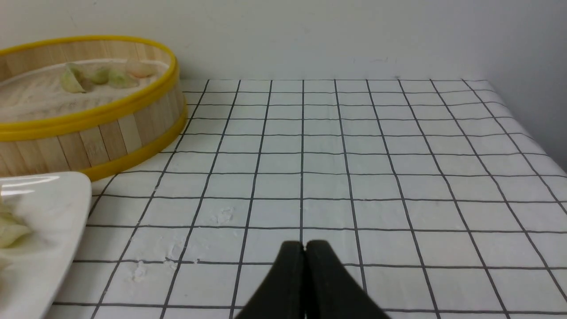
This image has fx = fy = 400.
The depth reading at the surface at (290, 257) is 10.2 cm.
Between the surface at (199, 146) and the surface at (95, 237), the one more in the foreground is the surface at (95, 237).
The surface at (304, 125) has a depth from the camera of 49.7 cm.
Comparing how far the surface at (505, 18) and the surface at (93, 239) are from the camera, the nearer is the surface at (93, 239).
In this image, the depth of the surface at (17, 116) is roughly 45.8 cm.
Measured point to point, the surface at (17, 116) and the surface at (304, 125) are 33.0 cm apart.
